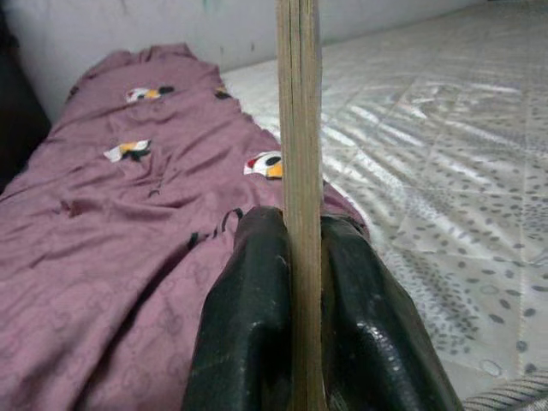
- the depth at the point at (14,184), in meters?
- 0.626 meters
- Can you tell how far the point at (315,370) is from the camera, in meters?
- 0.075 meters
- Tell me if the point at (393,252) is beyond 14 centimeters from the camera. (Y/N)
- Y
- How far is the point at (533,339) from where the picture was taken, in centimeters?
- 20.5 centimeters
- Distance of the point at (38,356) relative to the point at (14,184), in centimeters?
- 58.1 centimeters
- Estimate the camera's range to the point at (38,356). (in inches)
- 6.9 inches
